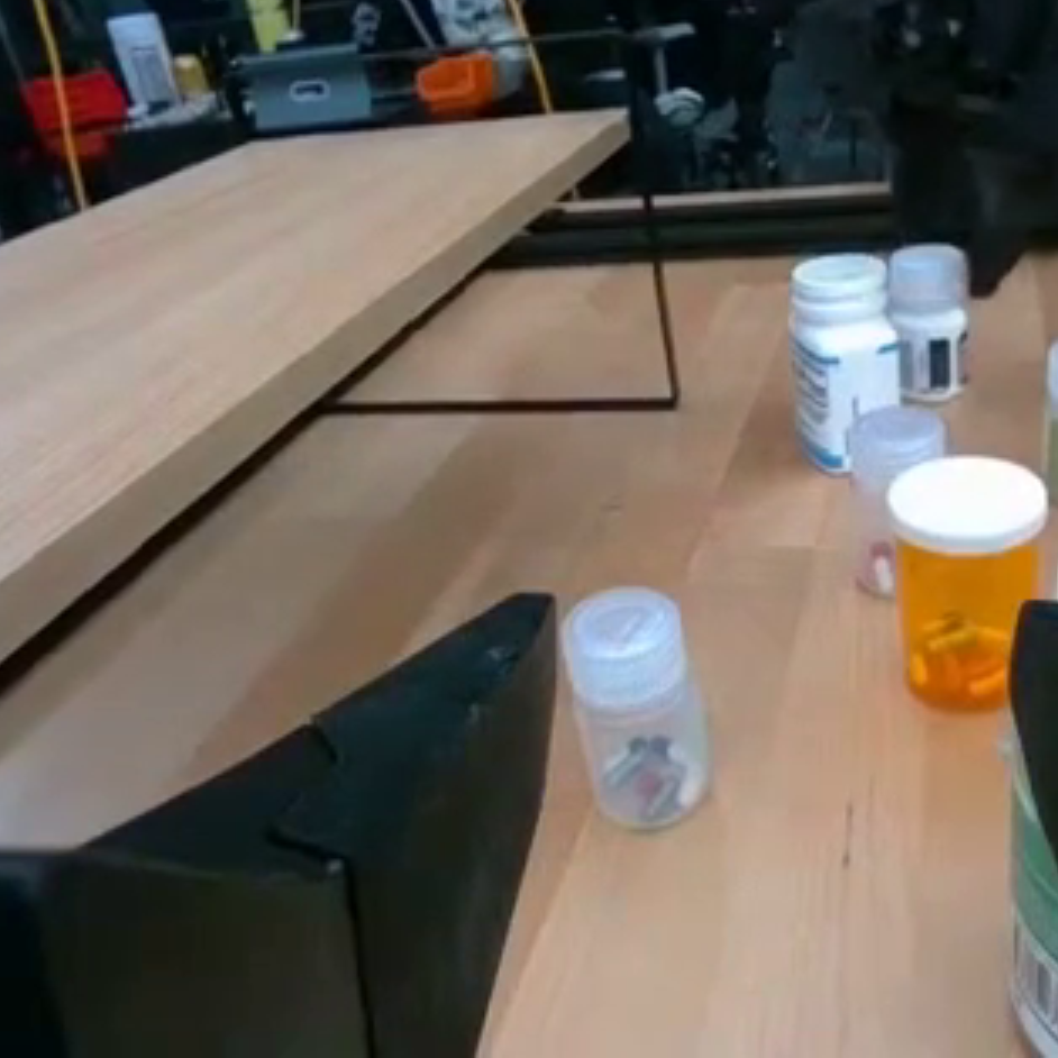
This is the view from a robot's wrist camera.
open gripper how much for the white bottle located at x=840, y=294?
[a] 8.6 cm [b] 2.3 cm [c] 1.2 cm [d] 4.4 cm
d
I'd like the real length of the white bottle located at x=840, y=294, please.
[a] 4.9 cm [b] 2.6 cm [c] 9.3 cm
c
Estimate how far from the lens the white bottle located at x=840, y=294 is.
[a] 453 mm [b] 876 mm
a
